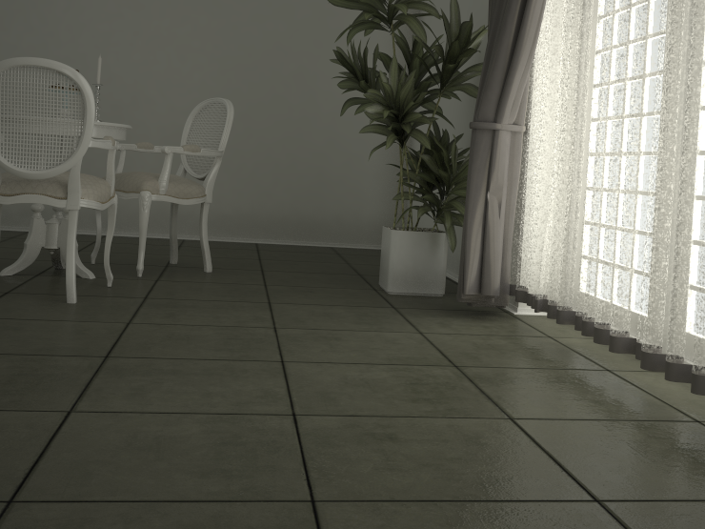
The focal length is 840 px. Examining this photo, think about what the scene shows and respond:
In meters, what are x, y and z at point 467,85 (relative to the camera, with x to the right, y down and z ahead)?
(0.60, -0.94, 4.33)

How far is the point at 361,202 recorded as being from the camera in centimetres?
715

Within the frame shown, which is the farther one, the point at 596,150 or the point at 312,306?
the point at 312,306

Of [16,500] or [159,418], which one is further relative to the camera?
[159,418]

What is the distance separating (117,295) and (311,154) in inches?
127

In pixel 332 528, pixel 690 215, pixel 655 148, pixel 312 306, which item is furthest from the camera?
pixel 312 306

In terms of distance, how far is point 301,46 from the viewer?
692 centimetres

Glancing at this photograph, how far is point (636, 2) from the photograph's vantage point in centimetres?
293

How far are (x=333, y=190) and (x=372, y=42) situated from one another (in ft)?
4.27

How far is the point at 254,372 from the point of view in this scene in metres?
2.81

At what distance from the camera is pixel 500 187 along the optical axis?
401 cm

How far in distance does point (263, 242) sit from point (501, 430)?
4908 millimetres

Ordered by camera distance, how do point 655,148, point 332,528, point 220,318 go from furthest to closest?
point 220,318, point 655,148, point 332,528

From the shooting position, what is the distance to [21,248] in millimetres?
5690

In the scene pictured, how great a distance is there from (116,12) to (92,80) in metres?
0.58

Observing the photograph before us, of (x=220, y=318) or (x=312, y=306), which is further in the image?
(x=312, y=306)

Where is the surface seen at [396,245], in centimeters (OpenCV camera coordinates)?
(24, -11, 465)

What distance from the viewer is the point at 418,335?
11.8ft

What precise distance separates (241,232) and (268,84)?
1.25 meters

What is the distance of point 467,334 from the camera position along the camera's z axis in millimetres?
3676

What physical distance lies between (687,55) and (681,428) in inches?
45.1

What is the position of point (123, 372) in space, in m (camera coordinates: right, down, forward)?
(-0.71, 0.33, 2.71)

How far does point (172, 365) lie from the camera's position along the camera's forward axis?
9.29ft
